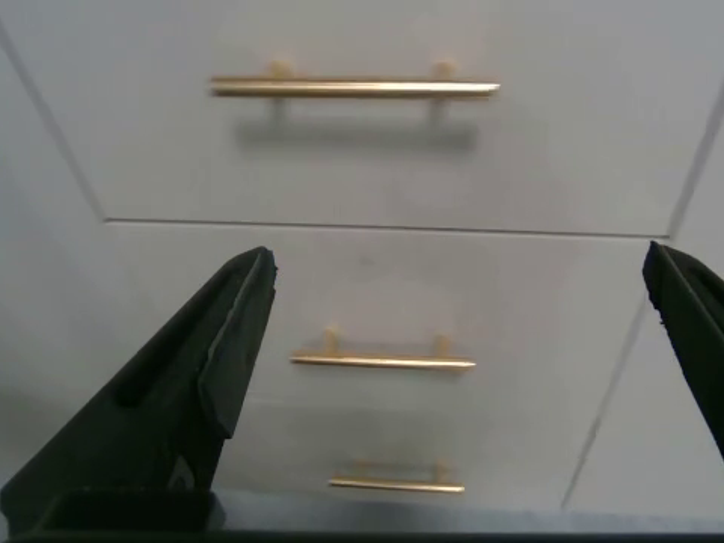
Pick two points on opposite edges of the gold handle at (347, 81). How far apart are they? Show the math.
Real span ≈ 16.5 cm
Edge pixels: (210, 80), (498, 83)
Span in pixels = √((498 − 210)² + (83 − 80)²) = 288 px
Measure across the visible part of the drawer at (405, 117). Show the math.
Real span ≈ 42.0 cm
Edge pixels: (55, 117), (706, 117)
Span in pixels = 706 − 55 = 651 px
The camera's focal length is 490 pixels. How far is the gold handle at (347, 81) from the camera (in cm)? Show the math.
Depth = focal length × real span / span in pixels = 490 × 16.5 / 288 = 28.1 cm
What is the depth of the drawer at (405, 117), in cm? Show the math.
Depth = focal length × real span / span in pixels = 490 × 42.0 / 651 = 31.6 cm
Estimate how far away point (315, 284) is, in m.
0.42
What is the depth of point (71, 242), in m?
0.39
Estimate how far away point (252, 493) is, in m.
0.77
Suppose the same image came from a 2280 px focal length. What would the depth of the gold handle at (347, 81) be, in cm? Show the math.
Depth = focal length × real span / span in pixels = 2280 × 16.5 / 288 = 130.6 cm
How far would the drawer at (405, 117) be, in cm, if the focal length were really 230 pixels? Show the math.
Depth = focal length × real span / span in pixels = 230 × 42.0 / 651 = 14.8 cm
